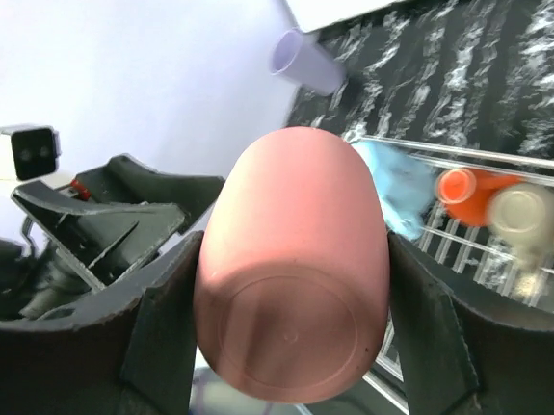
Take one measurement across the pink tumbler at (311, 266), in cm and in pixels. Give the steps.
Actual size ≈ 5.6 cm
Endpoints: (200, 256), (389, 273)
Size in pixels = √((389 - 200)² + (273 - 256)²) = 190 px
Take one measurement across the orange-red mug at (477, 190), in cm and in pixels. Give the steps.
Actual size ≈ 6.1 cm
Endpoints: (471, 225), (481, 169)
Size in pixels = √((481 - 471)² + (225 - 169)²) = 57 px
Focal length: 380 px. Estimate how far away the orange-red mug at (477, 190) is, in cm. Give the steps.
Depth = focal length · actual size / size in pixels = 380 · 6.1 / 57 = 40.7 cm
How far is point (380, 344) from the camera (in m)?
0.11
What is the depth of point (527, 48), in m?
0.47
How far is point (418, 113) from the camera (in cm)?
57.7
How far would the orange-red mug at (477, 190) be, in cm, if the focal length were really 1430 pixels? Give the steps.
Depth = focal length · actual size / size in pixels = 1430 · 6.1 / 57 = 153.0 cm
